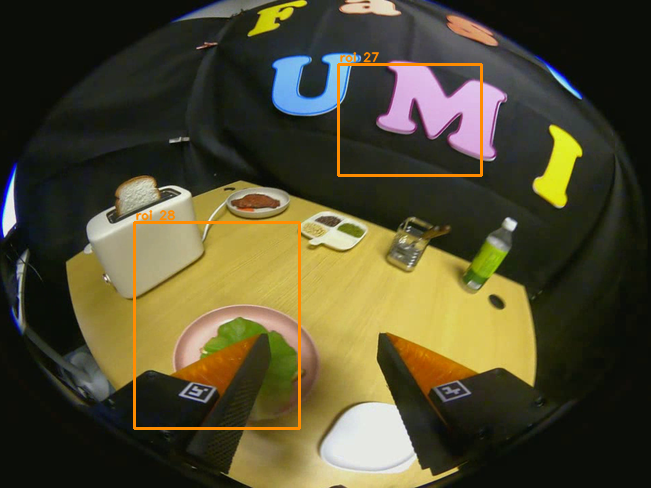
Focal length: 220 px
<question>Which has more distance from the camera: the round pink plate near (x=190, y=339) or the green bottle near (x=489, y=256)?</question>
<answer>The green bottle</answer>
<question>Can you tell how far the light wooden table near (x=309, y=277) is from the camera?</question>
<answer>421 mm</answer>
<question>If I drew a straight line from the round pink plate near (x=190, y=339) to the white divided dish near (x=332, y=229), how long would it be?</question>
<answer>425 mm</answer>
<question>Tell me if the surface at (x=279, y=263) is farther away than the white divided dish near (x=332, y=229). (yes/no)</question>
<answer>No</answer>
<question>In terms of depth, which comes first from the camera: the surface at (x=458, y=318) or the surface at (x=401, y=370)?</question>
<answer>The surface at (x=401, y=370)</answer>
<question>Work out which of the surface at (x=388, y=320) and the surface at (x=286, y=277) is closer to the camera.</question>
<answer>The surface at (x=388, y=320)</answer>
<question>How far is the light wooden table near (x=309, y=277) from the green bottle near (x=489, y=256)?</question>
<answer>378 mm</answer>
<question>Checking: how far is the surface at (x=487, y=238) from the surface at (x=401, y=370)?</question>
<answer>433 mm</answer>
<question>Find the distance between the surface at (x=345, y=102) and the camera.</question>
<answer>537 mm</answer>
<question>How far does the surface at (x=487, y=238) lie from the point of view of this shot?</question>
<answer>384 mm</answer>
